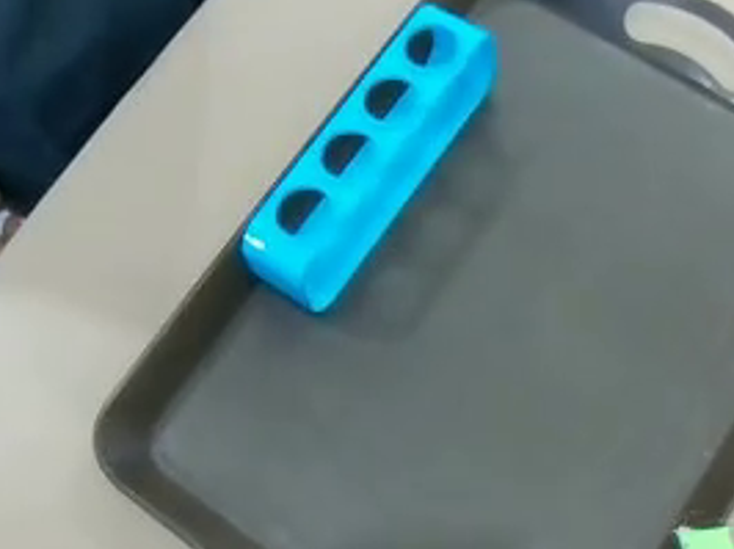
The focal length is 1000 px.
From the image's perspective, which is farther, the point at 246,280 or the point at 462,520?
the point at 246,280

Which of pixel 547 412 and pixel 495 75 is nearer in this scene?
pixel 547 412

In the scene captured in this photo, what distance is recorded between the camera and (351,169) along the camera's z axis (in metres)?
0.507

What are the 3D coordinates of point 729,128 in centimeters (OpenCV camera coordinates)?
(21.1, -8.5, 55.2)

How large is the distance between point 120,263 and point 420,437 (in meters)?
0.198

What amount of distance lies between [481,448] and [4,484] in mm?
260

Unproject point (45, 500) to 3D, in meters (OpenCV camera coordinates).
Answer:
(-0.173, 0.122, 0.513)

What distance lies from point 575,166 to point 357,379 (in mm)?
170

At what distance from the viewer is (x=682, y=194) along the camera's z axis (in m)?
0.539

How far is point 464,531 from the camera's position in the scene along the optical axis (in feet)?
1.595

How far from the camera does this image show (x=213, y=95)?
593 millimetres

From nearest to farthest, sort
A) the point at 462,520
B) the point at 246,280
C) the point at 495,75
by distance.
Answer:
the point at 462,520
the point at 246,280
the point at 495,75

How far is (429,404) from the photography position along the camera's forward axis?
0.511m

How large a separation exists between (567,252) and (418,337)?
0.306ft

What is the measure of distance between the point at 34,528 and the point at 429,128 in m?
0.306

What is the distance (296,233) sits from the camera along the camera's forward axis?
0.499 metres

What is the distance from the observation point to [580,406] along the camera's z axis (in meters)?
0.503

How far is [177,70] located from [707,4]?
12.60 inches

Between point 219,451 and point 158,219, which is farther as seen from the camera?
point 158,219

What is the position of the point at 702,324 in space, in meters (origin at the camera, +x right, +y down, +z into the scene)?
(0.178, 0.025, 0.512)

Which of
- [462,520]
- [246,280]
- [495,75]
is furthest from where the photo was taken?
[495,75]

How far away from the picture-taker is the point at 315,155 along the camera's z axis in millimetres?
502

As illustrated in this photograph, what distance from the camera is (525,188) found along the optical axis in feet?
1.796
